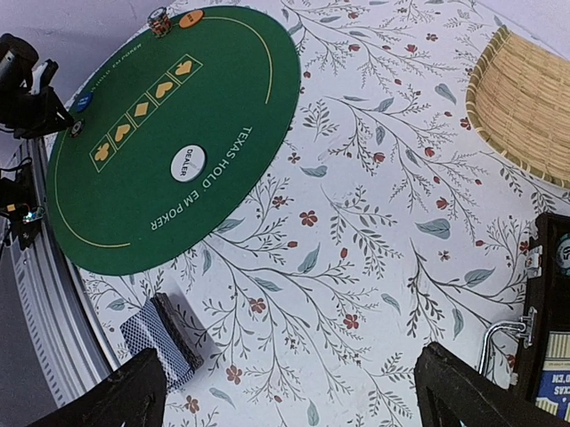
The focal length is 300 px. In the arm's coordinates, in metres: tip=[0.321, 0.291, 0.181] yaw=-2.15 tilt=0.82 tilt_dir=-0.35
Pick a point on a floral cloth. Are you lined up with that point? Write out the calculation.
Floral cloth: pixel (377, 245)
Spot straight below the gripper: (338, 334)
Offset right in the picture: about 0.041 m
Offset up in the picture: about 0.078 m
Picture right, in the arm's axes = (cos(yaw), sin(yaw)) = (cos(-2.15), sin(-2.15)) = (-0.547, -0.837)
Picture up, in the arm's axes = (-sin(yaw), cos(yaw)) = (0.837, -0.547)
Move = offset right * picture right + offset up * picture up = 0.041 * (-0.547, -0.837) + 0.078 * (0.837, -0.547) = (0.043, -0.077) m
New position = tip + move = (0.321, 0.291) + (0.043, -0.077) = (0.364, 0.214) m
Distance to move = sqrt(0.043^2 + (-0.077)^2) = 0.088 m
Lined up (within 0.02 m)? 0.088 >= 0.02, so no
